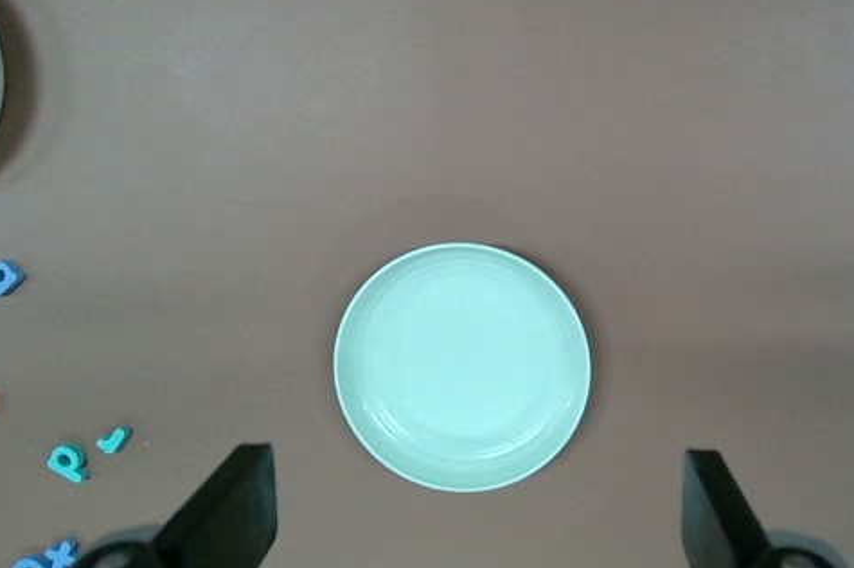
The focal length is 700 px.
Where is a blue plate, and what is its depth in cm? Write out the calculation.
Location: (461, 344)
Edges: (335, 367), (588, 367)
Apparent size = 588 - 335 = 253 px
Physical size ≈ 19.8 cm
Depth = focal length · physical size / apparent size = 700 · 19.8 / 253 = 54.8 cm
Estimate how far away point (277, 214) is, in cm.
55.6
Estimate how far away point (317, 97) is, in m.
0.544
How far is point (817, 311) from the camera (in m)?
0.541
